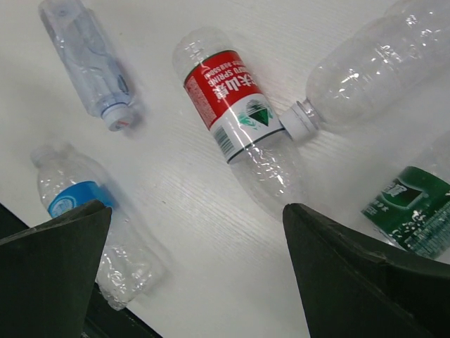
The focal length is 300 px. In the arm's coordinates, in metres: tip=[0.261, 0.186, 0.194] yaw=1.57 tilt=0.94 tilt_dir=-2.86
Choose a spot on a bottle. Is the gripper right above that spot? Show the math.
Bottle: pixel (72, 28)
Where the gripper would land: (253, 189)
Gap right in the picture ≈ -0.220 m
Gap up in the picture ≈ 0.189 m
Picture right, in the arm's axes = (cos(yaw), sin(yaw)) = (cos(1.57), sin(1.57)) = (0.001, 1.000)
Picture up, in the arm's axes = (-sin(yaw), cos(yaw)) = (-1.000, 0.001)
Move = gap right × picture right + gap up × picture up = -0.220 × (0.001, 1.000) + 0.189 × (-1.000, 0.001) = (-0.189, -0.220) m
Target = tip + move = (0.261, 0.186) + (-0.189, -0.220) = (0.072, -0.034) m
Distance to move = √((-0.189)² + (-0.220)²) = 0.290 m
Lined up (within 0.02 m)? 0.290 ≥ 0.02, so no
